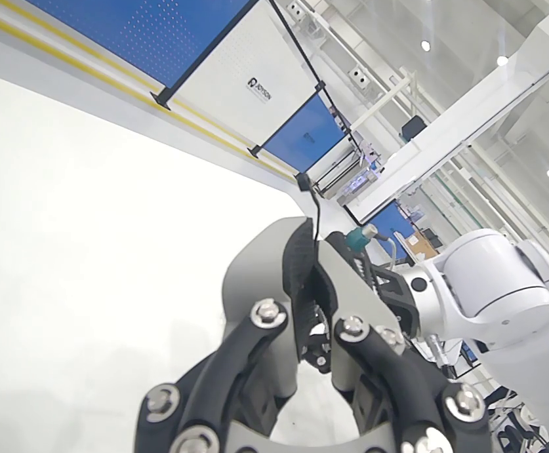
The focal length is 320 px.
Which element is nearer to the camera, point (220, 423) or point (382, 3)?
point (220, 423)

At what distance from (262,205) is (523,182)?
20.920 ft

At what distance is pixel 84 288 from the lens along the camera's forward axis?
0.810ft

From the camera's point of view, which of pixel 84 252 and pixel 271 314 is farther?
pixel 84 252

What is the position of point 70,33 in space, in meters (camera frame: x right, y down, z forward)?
(-1.170, -1.107, 1.898)

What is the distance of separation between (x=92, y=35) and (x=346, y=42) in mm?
5368

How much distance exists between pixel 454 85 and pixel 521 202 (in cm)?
243.4

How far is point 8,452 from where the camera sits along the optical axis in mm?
149

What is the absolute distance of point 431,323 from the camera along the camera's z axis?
0.849 ft

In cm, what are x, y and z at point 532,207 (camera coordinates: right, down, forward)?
(456.8, -35.9, 503.7)

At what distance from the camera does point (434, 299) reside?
0.852 feet

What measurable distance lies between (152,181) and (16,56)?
5.656 ft

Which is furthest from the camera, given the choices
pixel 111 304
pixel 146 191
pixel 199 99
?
pixel 199 99

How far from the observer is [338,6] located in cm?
606.7

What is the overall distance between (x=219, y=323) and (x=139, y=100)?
2.45 m

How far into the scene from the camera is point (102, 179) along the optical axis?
349mm

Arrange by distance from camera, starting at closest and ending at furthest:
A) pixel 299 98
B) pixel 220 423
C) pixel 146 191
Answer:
pixel 220 423 < pixel 146 191 < pixel 299 98

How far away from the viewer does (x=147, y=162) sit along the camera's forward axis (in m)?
0.44

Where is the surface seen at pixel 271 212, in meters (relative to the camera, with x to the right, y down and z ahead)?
(-0.004, -0.033, 0.732)

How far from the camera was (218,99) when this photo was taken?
288.8 centimetres

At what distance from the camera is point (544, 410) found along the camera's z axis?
0.888 ft

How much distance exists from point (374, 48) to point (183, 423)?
7.05 metres

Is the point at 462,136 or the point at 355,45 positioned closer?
the point at 462,136
